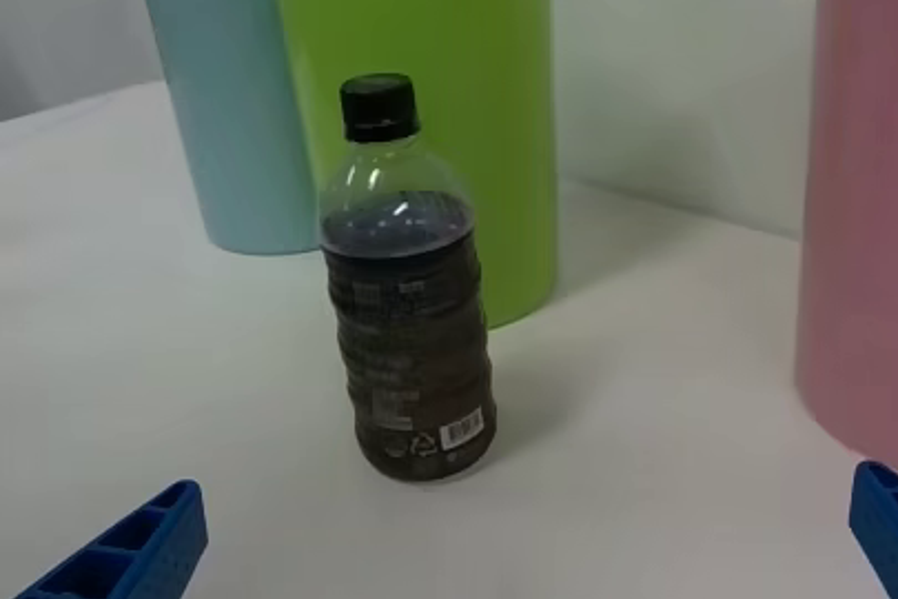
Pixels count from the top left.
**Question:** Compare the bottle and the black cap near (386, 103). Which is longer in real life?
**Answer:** the bottle

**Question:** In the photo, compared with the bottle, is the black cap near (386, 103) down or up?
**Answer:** up

